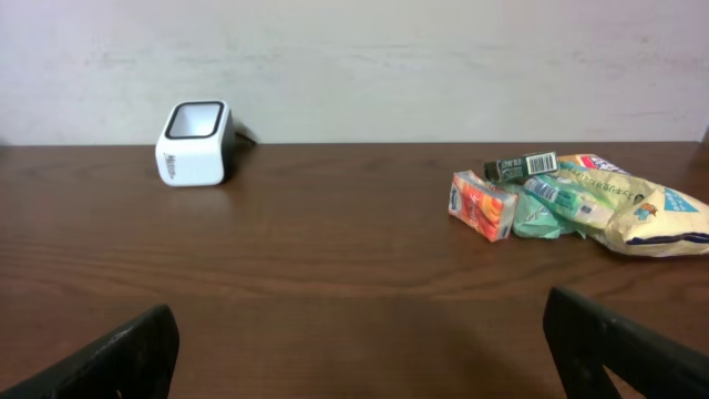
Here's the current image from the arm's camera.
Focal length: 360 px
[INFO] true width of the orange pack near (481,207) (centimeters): 5
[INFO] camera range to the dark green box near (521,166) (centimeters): 39
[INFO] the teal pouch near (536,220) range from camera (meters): 0.37
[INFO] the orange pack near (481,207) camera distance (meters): 0.37
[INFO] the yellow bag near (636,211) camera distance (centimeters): 32
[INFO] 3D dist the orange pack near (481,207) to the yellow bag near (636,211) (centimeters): 13
